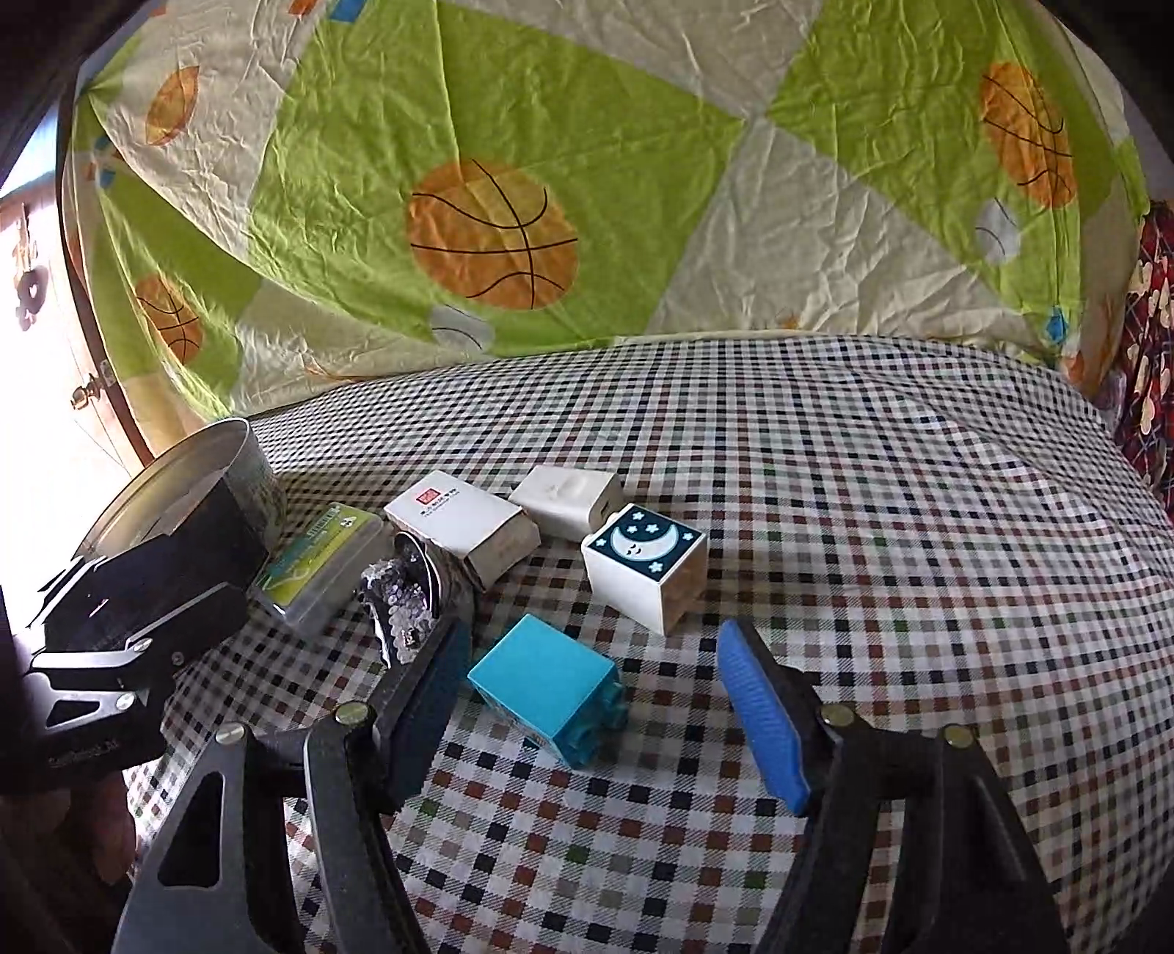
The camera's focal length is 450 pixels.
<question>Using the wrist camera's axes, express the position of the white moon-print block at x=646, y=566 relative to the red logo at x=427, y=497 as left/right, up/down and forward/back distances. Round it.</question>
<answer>Right: 11 cm, down: 3 cm and back: 7 cm.</answer>
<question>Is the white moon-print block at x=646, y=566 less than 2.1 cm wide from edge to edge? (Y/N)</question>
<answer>N.</answer>
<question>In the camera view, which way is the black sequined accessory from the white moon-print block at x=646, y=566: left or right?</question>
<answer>Left.</answer>
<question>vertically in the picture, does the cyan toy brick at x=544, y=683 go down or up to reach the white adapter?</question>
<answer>Up.</answer>
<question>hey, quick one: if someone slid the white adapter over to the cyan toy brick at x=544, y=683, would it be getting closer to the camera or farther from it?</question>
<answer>Closer.</answer>
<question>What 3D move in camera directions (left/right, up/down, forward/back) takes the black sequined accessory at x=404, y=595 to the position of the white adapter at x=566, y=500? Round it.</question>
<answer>Right: 6 cm, up: 4 cm and forward: 4 cm.</answer>
